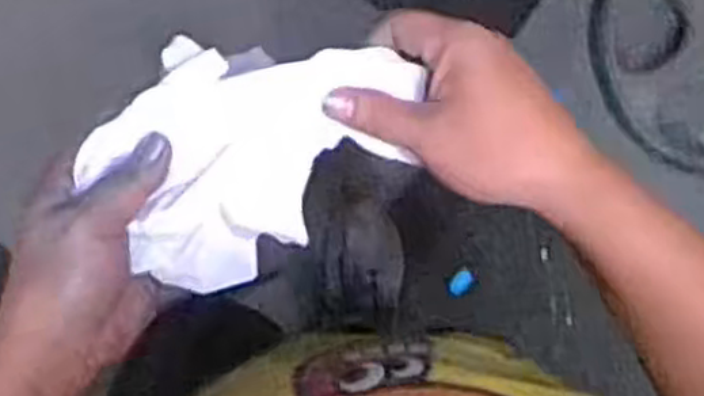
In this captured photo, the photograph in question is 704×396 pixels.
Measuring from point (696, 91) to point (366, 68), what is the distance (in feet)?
3.602

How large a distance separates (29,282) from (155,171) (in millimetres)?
82

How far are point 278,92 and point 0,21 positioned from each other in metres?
1.068

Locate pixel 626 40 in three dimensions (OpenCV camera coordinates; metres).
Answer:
(0.406, -0.234, 1.509)

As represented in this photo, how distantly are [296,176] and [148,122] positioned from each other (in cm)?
8.2

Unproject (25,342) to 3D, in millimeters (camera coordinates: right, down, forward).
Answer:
(-158, 70, 489)

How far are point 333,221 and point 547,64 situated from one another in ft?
1.421

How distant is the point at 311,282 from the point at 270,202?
0.893 m

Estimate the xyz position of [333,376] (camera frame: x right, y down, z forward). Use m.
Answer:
(-0.009, 0.086, 0.488)

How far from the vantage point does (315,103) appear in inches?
20.95

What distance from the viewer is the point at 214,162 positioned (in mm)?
526

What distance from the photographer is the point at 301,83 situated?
52.9cm

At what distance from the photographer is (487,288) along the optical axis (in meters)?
1.485

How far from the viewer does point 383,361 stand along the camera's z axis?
49.3cm

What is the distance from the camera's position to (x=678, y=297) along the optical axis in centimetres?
49.7

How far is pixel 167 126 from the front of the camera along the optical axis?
1.703 feet

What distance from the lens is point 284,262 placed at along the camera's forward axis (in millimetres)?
1413

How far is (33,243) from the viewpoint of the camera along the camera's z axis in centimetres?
49.6
